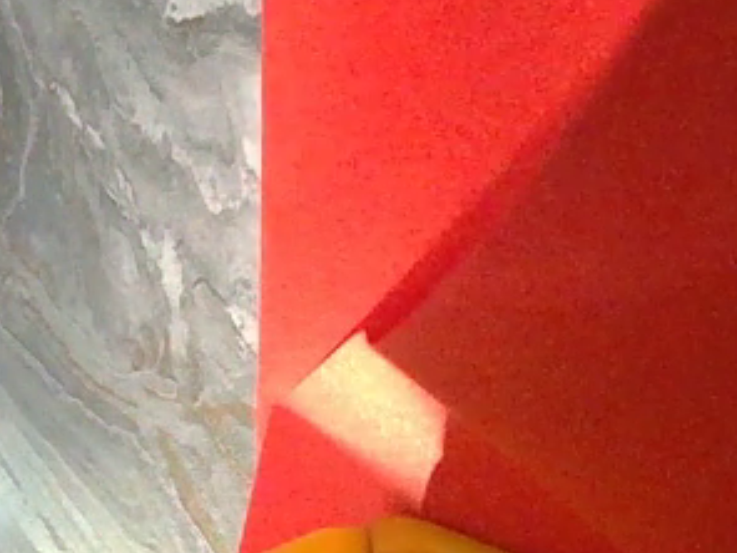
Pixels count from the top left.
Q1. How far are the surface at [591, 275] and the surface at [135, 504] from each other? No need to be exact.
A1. 11 cm.

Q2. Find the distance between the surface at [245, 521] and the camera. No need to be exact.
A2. 12 cm.

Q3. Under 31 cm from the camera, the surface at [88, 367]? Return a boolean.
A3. True

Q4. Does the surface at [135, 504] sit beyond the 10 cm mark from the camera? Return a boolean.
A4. True

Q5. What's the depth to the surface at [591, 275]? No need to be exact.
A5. 7 cm.

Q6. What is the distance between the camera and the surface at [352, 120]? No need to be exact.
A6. 9 cm.

